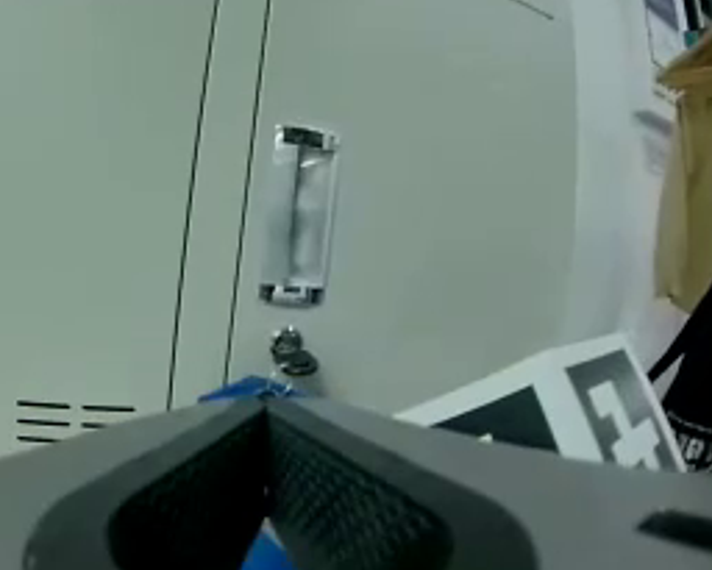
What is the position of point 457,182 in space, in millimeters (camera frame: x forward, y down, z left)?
(294, -70, -73)

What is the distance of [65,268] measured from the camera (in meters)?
0.18

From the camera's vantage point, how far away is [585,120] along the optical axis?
107.3 centimetres

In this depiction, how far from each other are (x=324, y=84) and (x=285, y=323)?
14.7cm

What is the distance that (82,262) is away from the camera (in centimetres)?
18.7

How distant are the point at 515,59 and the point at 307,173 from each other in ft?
0.69

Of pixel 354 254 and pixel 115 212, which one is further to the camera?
pixel 354 254

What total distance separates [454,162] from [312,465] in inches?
9.61

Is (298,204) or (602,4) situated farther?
(602,4)

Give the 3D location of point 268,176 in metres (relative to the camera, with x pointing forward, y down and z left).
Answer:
(0.228, -0.061, 0.049)

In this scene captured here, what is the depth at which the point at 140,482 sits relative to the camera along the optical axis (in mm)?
70

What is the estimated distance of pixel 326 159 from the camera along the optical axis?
0.24 meters

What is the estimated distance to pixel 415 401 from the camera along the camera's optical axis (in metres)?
0.31

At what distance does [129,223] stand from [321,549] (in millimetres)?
175

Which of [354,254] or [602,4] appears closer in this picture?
[354,254]

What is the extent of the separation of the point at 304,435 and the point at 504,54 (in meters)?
0.32

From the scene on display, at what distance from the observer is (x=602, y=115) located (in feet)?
3.65

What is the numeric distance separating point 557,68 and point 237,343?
0.34 metres

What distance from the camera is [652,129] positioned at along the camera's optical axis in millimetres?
1267

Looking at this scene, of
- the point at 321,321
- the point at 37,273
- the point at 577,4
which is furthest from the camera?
the point at 577,4

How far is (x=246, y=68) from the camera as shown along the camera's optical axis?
8.25 inches

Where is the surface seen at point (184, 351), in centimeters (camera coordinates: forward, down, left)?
(22.3, 4.0, 9.3)

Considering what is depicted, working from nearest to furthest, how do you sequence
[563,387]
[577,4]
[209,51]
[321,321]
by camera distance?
[563,387]
[209,51]
[321,321]
[577,4]
